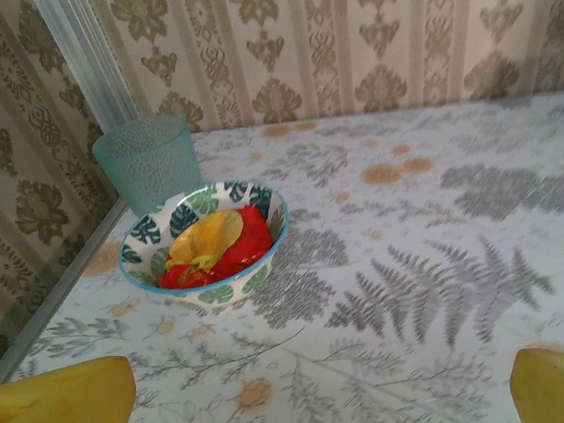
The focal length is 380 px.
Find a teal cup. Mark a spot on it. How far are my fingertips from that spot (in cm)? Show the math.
Where the fingertips would meet: pixel (321, 372), depth ≈ 9.4 cm
Teal cup: pixel (148, 156), depth ≈ 28.5 cm
Ahead = object depth - fingertip depth = 28.5 - 9.4 = 19.1 cm
Right of the fingertips ≈ -12.8 cm
Down from the fingertips ≈ -9.3 cm
Distance = √(ahead² + right² + down²) = √(19.1² + (-12.8)² + (-9.3)²) = 24.8 cm
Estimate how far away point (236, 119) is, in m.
0.539
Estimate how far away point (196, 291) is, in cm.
22.7
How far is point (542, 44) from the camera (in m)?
0.458
